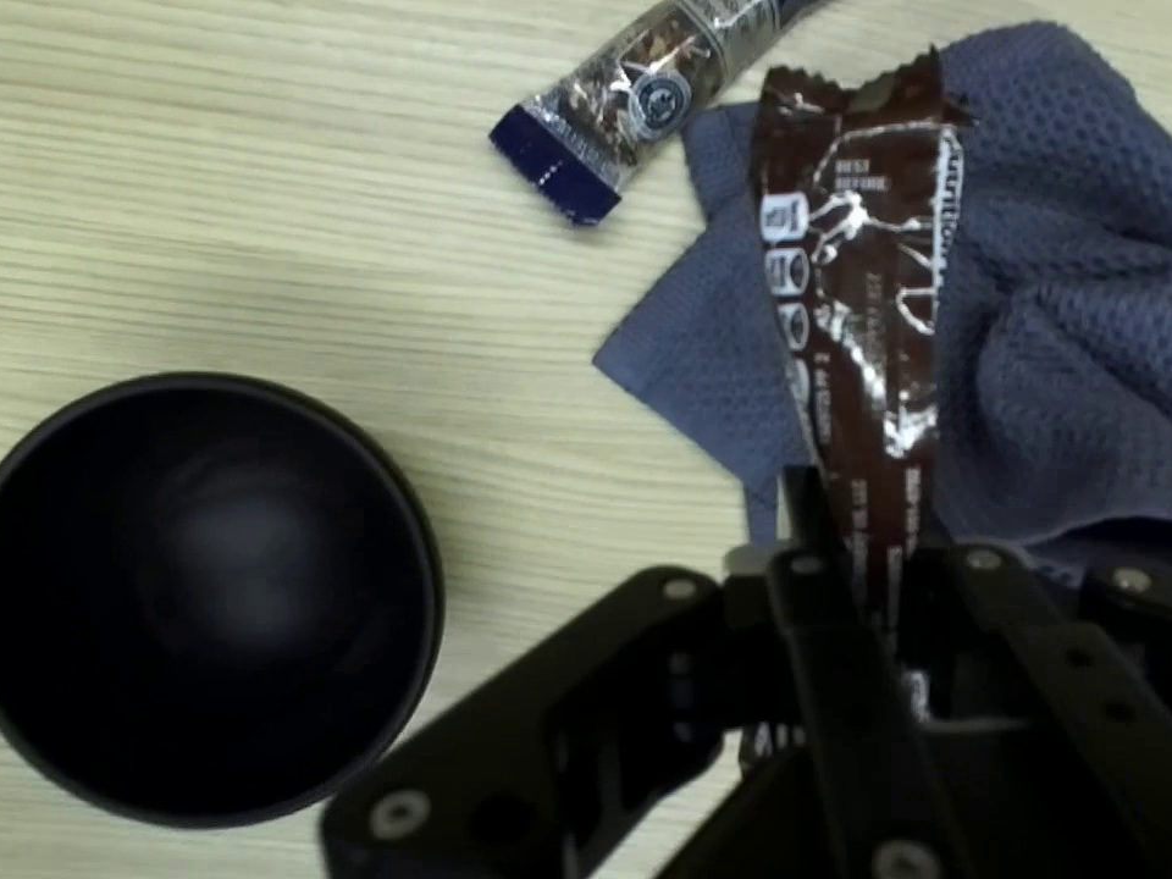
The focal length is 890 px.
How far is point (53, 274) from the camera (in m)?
0.281
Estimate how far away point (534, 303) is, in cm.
29.2
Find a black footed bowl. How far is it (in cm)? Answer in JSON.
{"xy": [200, 598], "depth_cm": 27.7}
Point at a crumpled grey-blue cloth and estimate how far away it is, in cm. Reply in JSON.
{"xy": [1127, 294], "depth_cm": 25.2}
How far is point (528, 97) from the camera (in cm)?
28.6
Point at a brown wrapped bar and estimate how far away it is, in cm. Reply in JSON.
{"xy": [861, 318], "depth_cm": 13.0}
